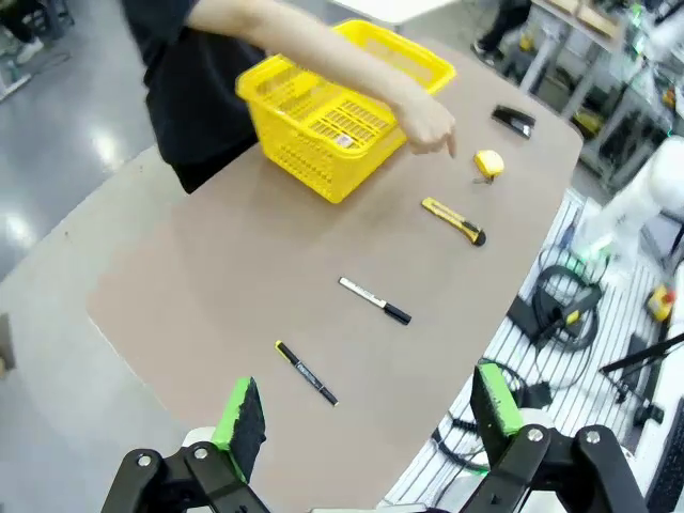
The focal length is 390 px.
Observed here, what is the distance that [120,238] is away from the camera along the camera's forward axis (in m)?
1.595

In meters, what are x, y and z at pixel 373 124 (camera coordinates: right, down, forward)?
(0.073, -0.301, 0.821)

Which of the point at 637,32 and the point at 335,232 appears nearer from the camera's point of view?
the point at 335,232

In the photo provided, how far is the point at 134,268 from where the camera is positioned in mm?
616

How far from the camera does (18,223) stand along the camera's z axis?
5.105 ft

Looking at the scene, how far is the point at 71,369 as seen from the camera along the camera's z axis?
4.245 feet

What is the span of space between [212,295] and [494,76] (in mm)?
994

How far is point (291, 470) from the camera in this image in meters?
0.508

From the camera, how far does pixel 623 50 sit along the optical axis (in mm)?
1720

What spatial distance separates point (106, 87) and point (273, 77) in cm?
222.9

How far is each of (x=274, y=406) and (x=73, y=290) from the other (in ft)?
4.684

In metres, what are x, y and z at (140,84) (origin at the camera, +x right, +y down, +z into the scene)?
(-1.311, -1.149, 2.121)

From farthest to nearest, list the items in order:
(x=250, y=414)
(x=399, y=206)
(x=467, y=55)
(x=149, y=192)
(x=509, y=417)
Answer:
(x=467, y=55), (x=149, y=192), (x=399, y=206), (x=250, y=414), (x=509, y=417)

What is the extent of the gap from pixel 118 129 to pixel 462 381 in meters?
2.216

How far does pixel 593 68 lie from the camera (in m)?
1.600

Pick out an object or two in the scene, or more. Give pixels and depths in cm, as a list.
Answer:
- basket (326, 122): 80.6 cm
- box cutter (454, 221): 72.9 cm
- marker (374, 300): 63.8 cm

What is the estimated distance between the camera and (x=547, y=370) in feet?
2.510

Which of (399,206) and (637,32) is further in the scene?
(637,32)
